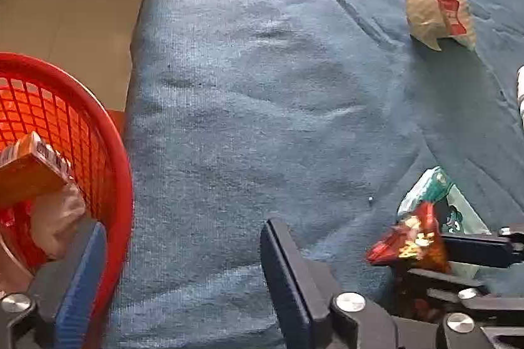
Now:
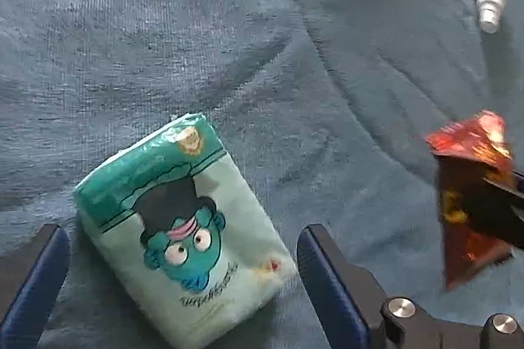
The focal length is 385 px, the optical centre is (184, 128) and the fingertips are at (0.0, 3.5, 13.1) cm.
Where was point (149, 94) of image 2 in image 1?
[355, 185]
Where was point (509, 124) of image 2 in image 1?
out of view
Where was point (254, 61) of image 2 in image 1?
[404, 165]
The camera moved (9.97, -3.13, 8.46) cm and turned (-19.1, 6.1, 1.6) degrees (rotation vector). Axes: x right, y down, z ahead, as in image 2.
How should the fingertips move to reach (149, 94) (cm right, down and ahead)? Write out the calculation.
Match in image 1: (355, 185)
Lens distortion: too large to triangulate
Estimated depth ≈ 15.4 cm
Right of the camera = (x − centre x) × depth ÷ focal length = (149 − 184) × 15.4 ÷ 385 = -1.4 cm
Down from the camera = (y − centre y) × depth ÷ focal length = (94 − 128) × 15.4 ÷ 385 = -1.4 cm
Offset = (right, down, depth) − fingertips = (-1.4, -1.4, 15.4) − (0.0, 3.5, 13.1) = (-1.4, -4.9, 2.3) cm
Is that point where the fingertips would close? no
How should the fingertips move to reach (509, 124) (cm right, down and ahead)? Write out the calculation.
Match in image 1: out of view, so can't triangulate
Estimated depth ≈ 21.5 cm
Right of the camera ≈ 24.8 cm
Down from the camera ≈ -0.3 cm
Offset = (right, down, depth) − fingertips = (24.8, -0.3, 21.5) − (0.0, 3.5, 13.1) = (24.8, -3.8, 8.4) cm
Is that point where the fingertips would close? no
